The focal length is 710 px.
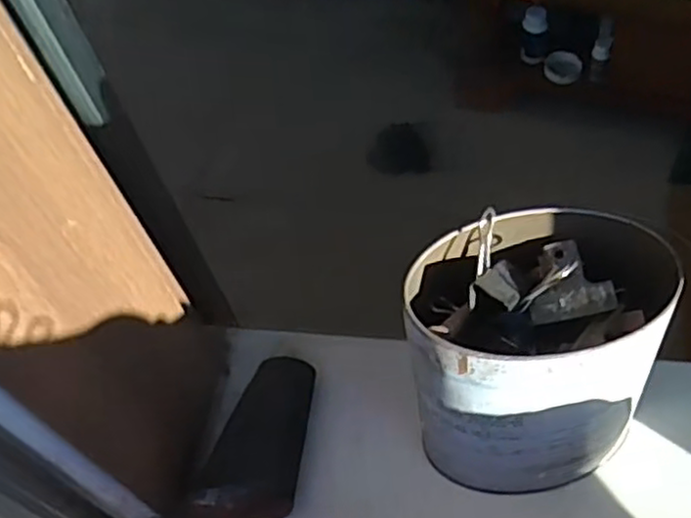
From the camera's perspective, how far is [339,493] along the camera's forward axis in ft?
1.268

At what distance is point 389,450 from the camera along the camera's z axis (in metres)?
0.400

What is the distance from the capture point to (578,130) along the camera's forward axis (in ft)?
5.505

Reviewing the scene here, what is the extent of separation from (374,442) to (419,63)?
64.90 inches

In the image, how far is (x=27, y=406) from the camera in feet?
0.928

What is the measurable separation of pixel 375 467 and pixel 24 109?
0.230 m

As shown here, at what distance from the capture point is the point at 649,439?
1.228 feet

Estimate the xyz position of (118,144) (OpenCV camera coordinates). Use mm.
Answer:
(-270, -139, 1039)

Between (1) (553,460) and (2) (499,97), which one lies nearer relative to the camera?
(1) (553,460)

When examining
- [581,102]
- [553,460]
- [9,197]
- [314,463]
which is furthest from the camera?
[581,102]

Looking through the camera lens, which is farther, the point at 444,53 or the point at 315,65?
the point at 315,65

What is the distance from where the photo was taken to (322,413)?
420mm

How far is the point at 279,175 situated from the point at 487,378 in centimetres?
166.6

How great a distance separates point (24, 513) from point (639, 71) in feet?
5.058

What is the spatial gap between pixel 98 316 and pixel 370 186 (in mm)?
1530

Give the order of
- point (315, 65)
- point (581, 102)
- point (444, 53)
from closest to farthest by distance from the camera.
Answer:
1. point (581, 102)
2. point (444, 53)
3. point (315, 65)

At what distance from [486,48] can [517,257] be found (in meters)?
1.557

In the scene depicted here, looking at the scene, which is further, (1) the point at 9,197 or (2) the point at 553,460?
(2) the point at 553,460

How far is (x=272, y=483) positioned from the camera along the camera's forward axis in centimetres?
38.9

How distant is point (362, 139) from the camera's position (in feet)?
6.051

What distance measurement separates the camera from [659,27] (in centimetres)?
144.7

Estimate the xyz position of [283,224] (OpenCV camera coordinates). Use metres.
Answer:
(-0.134, -0.080, 1.907)

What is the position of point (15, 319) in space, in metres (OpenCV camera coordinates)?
(-0.106, 0.022, 0.277)
